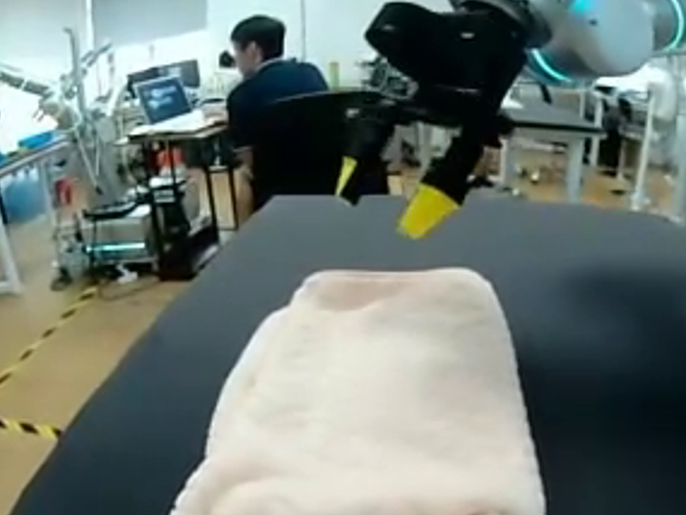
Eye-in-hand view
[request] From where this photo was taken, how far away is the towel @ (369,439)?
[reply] The towel @ (369,439) sits about 26.6 cm away.
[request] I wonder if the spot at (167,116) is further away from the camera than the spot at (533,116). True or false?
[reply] true
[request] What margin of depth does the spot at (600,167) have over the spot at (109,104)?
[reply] My estimate is 95.0 cm.
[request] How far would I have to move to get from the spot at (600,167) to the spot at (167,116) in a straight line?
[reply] It comes to 299.3 cm.
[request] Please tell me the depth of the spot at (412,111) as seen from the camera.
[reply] 37.6 cm.
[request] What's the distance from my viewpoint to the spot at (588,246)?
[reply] The depth is 60.5 cm.
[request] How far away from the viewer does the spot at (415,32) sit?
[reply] Roughly 32.2 cm.
